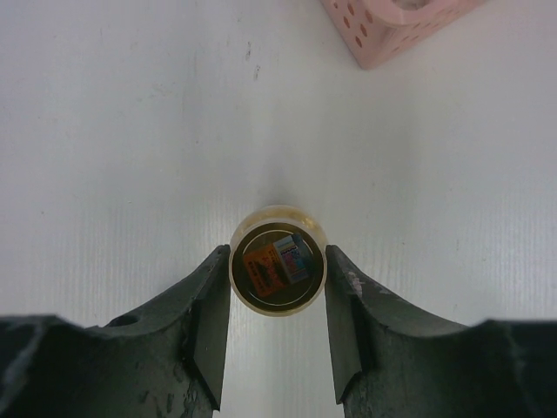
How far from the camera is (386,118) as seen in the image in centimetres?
23.6

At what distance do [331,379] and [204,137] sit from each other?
192 millimetres

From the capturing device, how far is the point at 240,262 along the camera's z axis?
5.23 inches

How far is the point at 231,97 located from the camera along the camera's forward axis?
236mm

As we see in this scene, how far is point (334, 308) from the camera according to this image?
10.1 cm

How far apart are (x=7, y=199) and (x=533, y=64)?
38.2 centimetres

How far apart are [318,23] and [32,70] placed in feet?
0.669

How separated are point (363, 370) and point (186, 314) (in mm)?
40

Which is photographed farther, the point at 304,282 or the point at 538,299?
the point at 538,299

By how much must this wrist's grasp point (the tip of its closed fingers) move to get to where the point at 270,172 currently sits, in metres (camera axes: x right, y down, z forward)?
(-0.007, -0.044, 0.087)

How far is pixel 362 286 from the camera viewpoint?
97 mm

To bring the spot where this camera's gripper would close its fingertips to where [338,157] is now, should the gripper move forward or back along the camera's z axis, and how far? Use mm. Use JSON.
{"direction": "forward", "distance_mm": 87}

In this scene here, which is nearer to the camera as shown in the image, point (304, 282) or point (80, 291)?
point (304, 282)

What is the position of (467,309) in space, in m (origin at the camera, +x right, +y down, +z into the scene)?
(0.130, 0.071, 0.237)

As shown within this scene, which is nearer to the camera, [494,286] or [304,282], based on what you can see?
[304,282]

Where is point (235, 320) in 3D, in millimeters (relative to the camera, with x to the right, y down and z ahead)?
(-34, 78, 238)

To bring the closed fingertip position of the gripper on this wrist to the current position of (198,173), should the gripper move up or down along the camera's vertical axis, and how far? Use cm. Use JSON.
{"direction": "up", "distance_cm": 4.3}

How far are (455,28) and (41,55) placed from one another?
0.291m

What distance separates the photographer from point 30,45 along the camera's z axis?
0.236m

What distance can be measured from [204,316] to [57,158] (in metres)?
0.222

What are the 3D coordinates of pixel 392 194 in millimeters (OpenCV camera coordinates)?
(76, -10, 236)

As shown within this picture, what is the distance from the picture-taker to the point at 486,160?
0.236 meters

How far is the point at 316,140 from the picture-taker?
236 mm

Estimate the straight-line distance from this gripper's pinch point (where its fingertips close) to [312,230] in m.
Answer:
0.021

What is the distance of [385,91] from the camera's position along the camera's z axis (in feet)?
0.773
